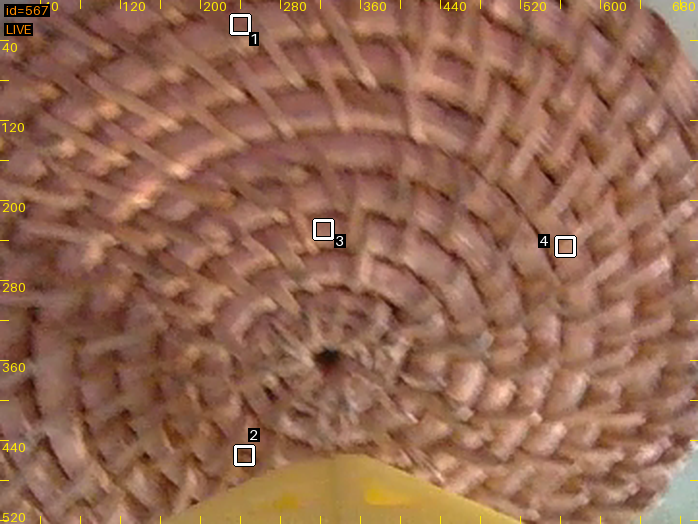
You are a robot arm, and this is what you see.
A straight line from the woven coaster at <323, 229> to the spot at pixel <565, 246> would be 3 centimeters long.
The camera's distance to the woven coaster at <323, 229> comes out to 9 centimeters.
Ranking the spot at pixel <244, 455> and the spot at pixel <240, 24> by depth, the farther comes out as the spot at pixel <244, 455>.
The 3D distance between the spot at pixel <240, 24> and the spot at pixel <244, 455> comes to 6 centimeters.
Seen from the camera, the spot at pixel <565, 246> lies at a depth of 9 centimeters.
